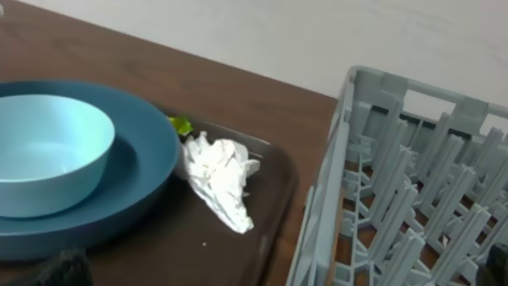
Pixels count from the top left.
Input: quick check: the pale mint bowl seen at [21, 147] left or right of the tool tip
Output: left
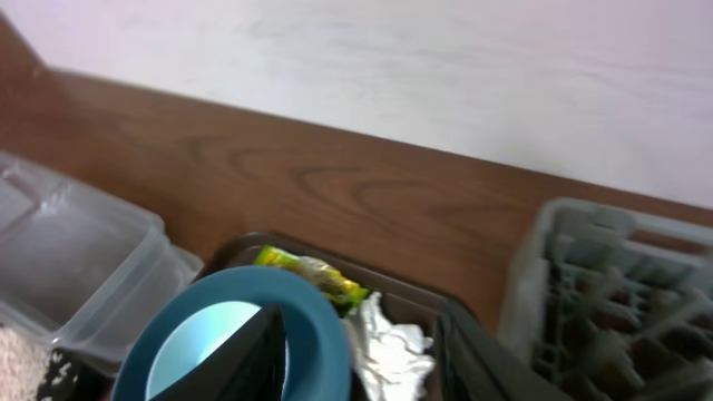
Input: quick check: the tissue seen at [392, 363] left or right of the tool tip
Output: right
